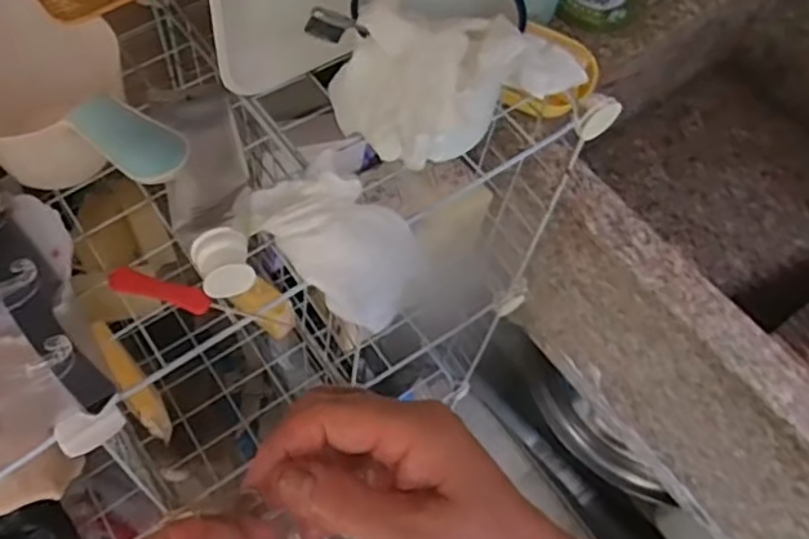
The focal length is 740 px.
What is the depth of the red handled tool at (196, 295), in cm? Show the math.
Edge pixels: (109, 287), (289, 304)
Actual size parallel to the image plane ~ 11.2 cm
Size in the image = sqrt((289 - 109)**2 + (304 - 287)**2) = 181 px
Depth = focal length * actual size / size in the image = 740 * 11.2 / 181 = 45.8 cm
